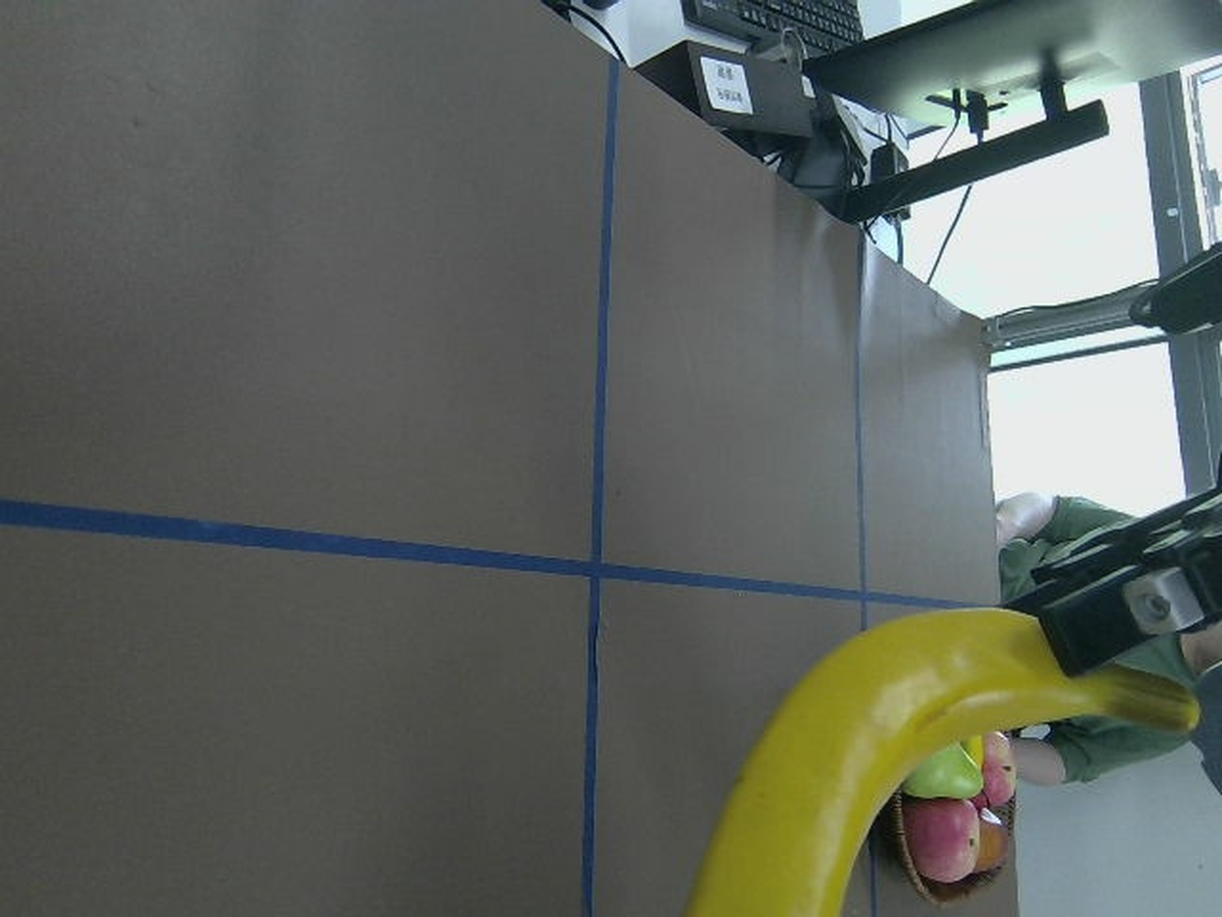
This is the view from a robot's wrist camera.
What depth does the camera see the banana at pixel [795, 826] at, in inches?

roughly 9.6 in

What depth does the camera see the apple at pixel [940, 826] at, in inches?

roughly 33.0 in

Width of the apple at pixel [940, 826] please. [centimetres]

roughly 6.8 cm

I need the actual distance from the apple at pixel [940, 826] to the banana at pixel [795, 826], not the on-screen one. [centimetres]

roughly 69.4 cm

